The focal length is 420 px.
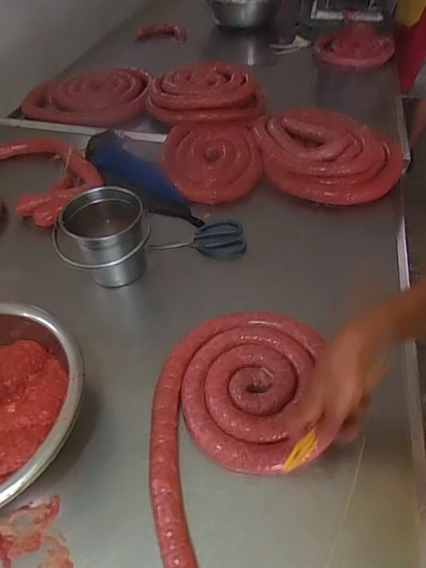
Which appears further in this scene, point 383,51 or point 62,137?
point 383,51

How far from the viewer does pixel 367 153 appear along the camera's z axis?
949 millimetres

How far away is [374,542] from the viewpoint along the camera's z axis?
0.508m

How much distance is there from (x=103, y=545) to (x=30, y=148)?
0.872 metres

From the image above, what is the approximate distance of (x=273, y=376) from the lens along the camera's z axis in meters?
0.606

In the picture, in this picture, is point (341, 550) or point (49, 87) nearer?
point (341, 550)

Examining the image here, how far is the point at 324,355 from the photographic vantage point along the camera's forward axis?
1.559 feet

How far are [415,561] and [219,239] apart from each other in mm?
587

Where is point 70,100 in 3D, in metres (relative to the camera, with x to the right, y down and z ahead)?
(-0.412, -0.532, 1.211)

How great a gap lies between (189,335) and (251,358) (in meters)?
0.101

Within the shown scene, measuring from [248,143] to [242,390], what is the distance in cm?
64.8

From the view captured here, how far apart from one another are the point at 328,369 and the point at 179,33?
1.532 meters

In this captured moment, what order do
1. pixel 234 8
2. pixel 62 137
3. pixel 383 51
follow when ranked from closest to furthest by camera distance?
1. pixel 62 137
2. pixel 383 51
3. pixel 234 8

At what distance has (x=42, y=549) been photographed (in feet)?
1.597

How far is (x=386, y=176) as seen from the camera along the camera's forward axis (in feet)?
3.110

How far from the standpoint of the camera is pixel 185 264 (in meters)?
0.802

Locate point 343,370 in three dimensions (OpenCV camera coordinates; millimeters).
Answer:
(143, 95, 458)

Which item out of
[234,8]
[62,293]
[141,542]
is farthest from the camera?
[234,8]

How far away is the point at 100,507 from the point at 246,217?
59.5 cm

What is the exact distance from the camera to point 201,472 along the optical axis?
1.763 ft

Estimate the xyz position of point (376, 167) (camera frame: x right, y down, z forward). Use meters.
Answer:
(0.371, -0.264, 0.947)

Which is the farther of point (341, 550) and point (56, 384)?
point (56, 384)

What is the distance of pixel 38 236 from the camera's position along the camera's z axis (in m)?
0.852
